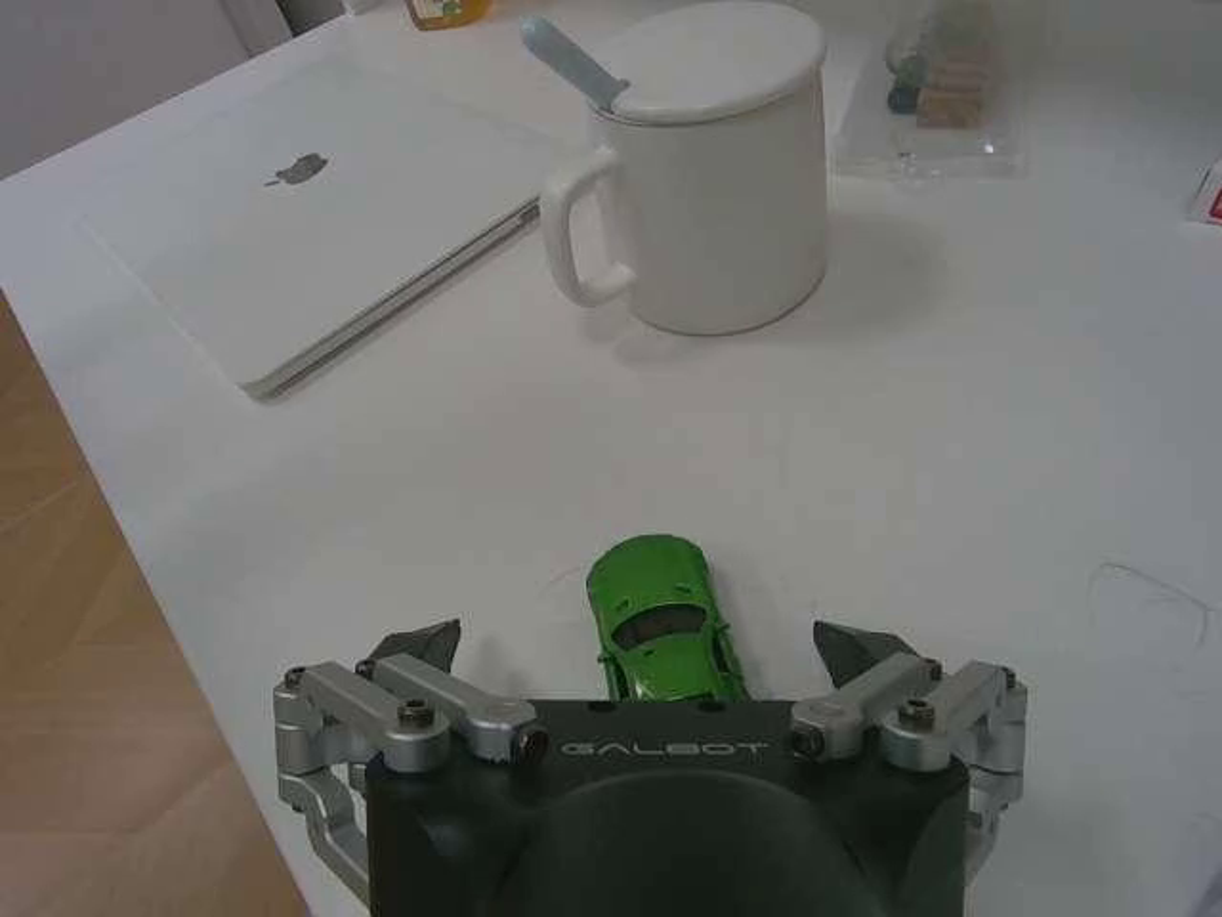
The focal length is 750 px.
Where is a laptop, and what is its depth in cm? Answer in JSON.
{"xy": [325, 201], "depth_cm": 42.4}
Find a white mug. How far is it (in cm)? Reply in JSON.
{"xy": [711, 176], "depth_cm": 25.7}
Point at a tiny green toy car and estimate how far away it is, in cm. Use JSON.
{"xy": [663, 635], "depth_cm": 21.1}
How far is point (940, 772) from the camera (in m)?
0.120
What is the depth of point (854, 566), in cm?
23.5
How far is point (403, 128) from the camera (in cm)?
46.2
